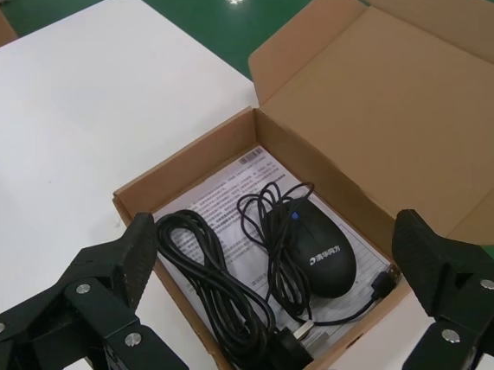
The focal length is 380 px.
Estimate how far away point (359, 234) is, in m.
0.359
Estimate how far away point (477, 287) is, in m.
0.096
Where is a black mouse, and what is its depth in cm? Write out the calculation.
Location: (319, 249)
Edges: (288, 202), (347, 292)
Size in the image = √((347 - 288)² + (292 - 202)²) = 108 px
Physical size ≈ 9.8 cm
Depth = focal length · physical size / size in the image = 380 · 9.8 / 108 = 34.5 cm
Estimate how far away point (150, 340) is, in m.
0.080
